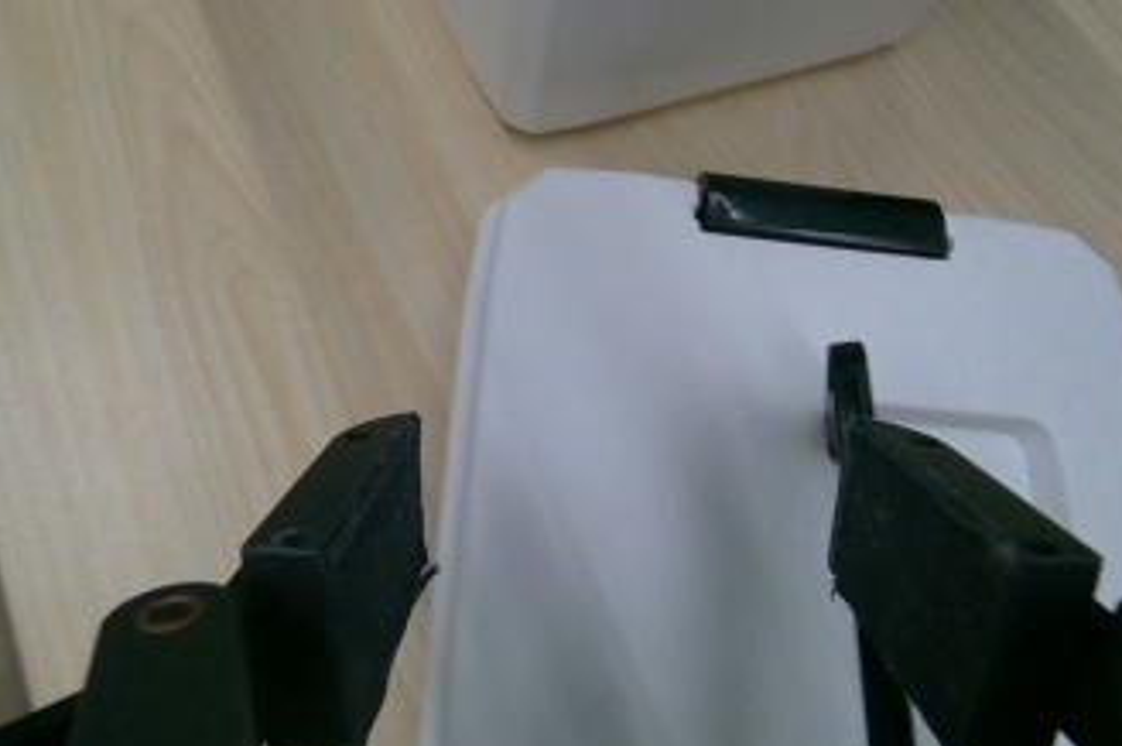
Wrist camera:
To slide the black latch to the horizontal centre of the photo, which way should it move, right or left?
left
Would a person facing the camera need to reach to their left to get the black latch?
yes
